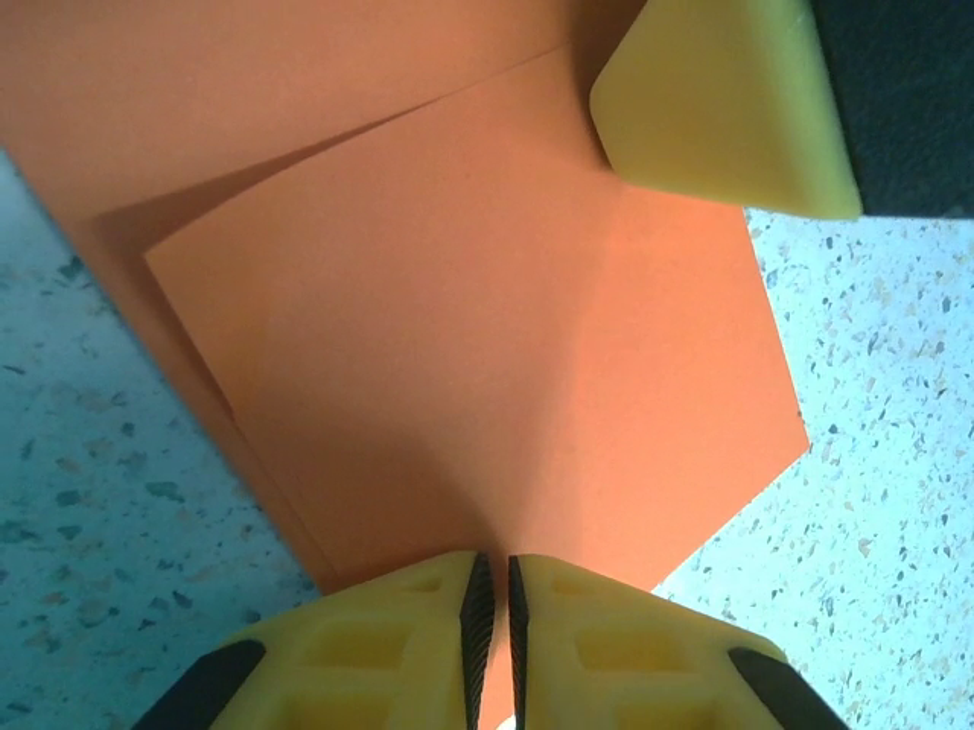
TCP approach distance the sheet at x=487, y=333 = 1.3 cm
tool-frame planar end effector move to the sheet at x=487, y=333 = 0.1 cm left, 3.7 cm up
